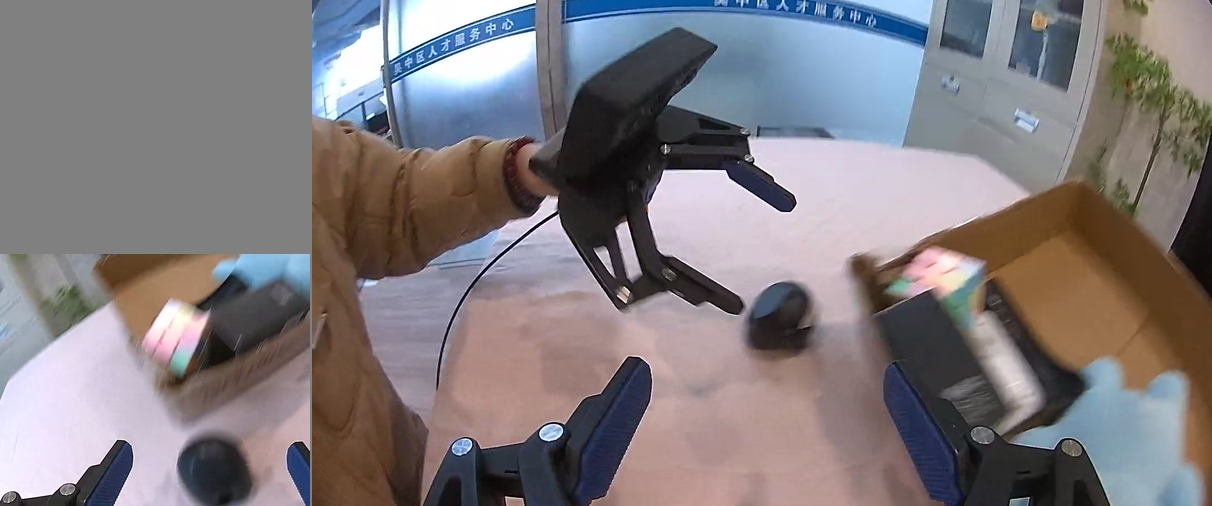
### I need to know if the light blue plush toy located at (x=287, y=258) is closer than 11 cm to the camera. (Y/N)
N

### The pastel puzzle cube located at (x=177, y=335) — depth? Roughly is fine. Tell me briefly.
25 cm or so.

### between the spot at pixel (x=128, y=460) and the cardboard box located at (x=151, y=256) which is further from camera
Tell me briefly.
That's the cardboard box located at (x=151, y=256).

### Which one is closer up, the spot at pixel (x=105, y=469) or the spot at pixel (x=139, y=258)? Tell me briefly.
The spot at pixel (x=105, y=469) sits closer.

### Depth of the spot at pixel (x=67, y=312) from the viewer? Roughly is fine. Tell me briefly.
Its depth is about 136 cm.

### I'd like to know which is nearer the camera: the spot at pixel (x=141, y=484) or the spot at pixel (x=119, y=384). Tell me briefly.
Should be the spot at pixel (x=141, y=484).

